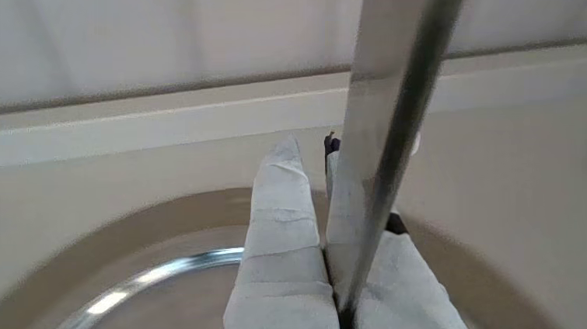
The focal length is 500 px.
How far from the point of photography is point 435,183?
0.293 meters

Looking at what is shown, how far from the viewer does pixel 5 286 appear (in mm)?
248

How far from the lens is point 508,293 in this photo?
9.91 inches

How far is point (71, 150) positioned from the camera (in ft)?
0.963

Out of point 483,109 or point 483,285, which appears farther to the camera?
point 483,109

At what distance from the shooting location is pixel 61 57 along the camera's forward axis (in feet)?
0.899

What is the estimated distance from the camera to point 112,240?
0.853 ft

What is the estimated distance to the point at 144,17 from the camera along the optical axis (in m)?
0.266

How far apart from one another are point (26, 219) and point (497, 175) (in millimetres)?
270

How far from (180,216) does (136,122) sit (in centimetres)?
6.4

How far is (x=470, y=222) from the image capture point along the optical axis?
278mm

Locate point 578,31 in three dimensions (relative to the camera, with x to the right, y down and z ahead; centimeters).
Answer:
(18.6, -8.7, 33.3)

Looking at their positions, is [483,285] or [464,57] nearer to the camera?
[483,285]

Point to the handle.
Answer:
[391,91]

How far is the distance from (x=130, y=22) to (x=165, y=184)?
0.090m

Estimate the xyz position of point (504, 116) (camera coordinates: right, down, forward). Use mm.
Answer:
(136, -31, 326)

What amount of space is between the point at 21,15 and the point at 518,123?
0.294 meters
